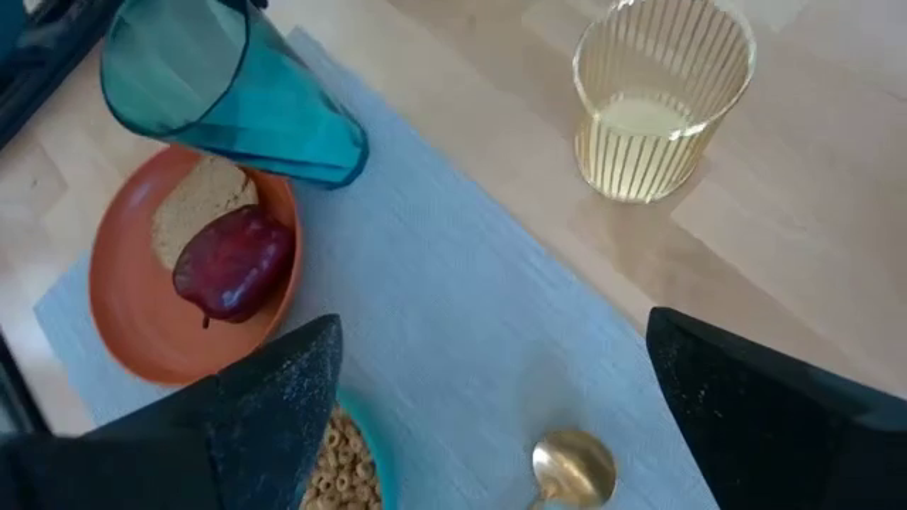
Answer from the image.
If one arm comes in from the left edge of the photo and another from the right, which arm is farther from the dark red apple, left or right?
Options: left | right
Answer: right
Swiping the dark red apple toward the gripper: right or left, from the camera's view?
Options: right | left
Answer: right
